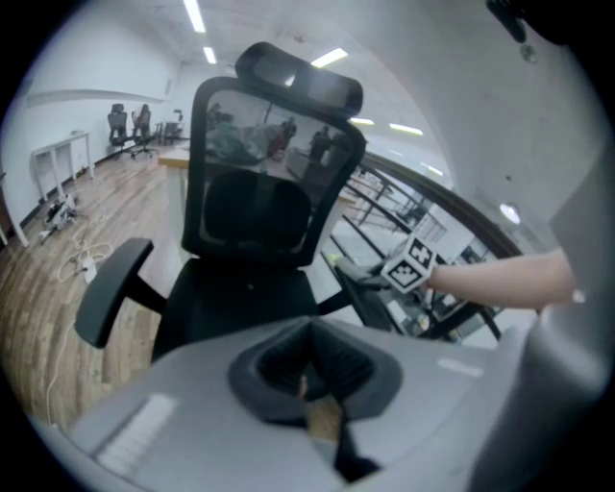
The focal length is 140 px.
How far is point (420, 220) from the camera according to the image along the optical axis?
3.74m

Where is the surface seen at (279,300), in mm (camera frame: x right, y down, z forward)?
(-97, 181, 465)

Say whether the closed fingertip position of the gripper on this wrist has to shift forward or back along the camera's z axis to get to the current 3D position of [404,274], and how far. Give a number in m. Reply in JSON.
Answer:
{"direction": "forward", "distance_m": 0.124}

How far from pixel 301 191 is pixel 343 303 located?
0.36 meters

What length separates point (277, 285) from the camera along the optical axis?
1.660ft

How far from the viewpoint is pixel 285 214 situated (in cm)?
43.7

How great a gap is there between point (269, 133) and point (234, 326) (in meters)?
0.53

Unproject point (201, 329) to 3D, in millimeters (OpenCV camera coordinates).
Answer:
(-274, 213, 292)

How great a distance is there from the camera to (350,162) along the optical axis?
1.382 feet

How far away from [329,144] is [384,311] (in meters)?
0.50

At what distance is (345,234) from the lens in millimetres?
2129

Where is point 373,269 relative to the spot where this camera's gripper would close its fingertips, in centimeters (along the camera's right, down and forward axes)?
(16.7, 0.8, 25.5)

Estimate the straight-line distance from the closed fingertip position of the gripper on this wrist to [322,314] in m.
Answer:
0.42

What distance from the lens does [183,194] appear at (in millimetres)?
390

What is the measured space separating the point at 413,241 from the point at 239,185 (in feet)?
1.42

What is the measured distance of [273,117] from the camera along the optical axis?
30.7 centimetres

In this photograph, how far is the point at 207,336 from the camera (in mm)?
285

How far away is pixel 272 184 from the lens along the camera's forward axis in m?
0.39

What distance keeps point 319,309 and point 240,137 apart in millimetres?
588

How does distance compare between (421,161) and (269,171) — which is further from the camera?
(421,161)

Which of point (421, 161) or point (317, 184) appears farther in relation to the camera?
point (421, 161)

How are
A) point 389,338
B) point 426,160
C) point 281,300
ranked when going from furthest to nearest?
point 426,160, point 281,300, point 389,338

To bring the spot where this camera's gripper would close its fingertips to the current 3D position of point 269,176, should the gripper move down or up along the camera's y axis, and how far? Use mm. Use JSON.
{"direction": "up", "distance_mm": 251}

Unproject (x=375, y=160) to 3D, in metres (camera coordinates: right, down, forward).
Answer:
(0.350, -0.448, 0.649)

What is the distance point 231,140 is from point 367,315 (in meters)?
0.56

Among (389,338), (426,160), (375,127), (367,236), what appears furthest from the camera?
(375,127)

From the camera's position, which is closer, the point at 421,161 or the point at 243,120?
the point at 243,120
